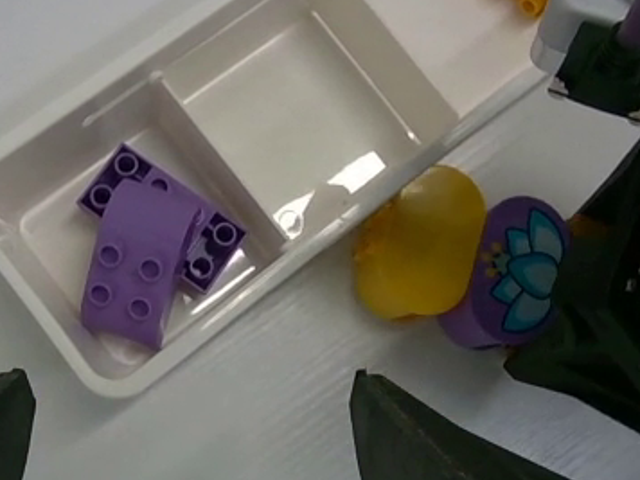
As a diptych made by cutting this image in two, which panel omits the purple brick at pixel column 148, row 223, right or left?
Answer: right
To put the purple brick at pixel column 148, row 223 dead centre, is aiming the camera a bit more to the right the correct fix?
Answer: no
